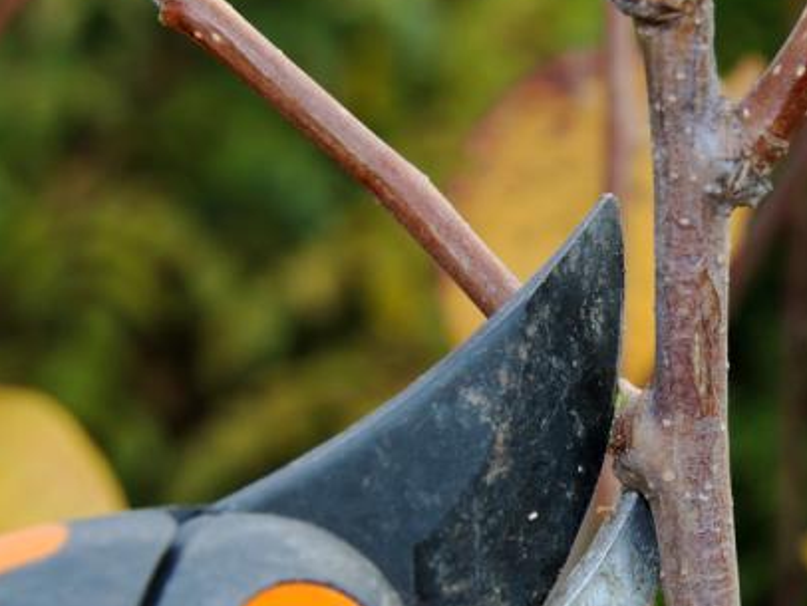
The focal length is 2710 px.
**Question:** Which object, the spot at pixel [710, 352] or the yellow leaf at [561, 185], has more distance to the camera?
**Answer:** yellow leaf at [561, 185]

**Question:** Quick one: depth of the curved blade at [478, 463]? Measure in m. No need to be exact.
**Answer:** 0.26

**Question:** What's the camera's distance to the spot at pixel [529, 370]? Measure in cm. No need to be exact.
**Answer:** 26

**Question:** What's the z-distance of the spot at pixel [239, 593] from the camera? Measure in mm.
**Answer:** 247

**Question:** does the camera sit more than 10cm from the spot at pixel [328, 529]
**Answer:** Yes

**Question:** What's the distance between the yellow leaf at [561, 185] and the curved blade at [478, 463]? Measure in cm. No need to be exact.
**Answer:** 15

